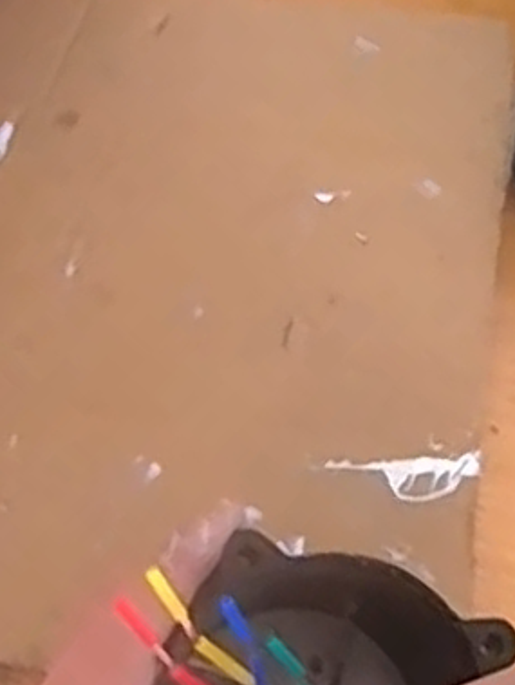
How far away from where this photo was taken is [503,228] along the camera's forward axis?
46.4 centimetres

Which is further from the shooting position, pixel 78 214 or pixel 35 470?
pixel 78 214

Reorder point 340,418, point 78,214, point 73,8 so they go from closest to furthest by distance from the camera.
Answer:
1. point 340,418
2. point 78,214
3. point 73,8

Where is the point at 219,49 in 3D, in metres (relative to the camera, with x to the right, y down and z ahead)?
(-0.019, -0.144, 0.533)

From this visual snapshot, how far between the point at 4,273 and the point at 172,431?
4.20 inches

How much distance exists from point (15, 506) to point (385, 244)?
17.7 centimetres

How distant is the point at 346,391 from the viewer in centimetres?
42.2

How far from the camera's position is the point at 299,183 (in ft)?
1.576

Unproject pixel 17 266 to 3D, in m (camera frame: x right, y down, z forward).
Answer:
(-0.099, -0.033, 0.469)

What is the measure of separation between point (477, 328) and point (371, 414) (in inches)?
2.40

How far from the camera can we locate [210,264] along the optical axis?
463 millimetres

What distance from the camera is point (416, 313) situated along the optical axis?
1.444 ft

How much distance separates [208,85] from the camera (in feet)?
1.707

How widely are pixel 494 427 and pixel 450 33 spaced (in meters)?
0.217

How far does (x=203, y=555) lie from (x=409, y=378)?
14.6cm

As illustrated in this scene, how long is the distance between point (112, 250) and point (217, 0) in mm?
166

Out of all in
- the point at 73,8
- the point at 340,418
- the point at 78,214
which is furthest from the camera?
the point at 73,8

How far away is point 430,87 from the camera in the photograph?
50.5cm

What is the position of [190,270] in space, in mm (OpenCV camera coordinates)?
(-27, -31, 462)

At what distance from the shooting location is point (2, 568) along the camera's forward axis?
400mm

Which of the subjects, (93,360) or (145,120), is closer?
(93,360)

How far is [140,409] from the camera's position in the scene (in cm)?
42.8

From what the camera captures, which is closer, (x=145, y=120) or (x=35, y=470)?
(x=35, y=470)
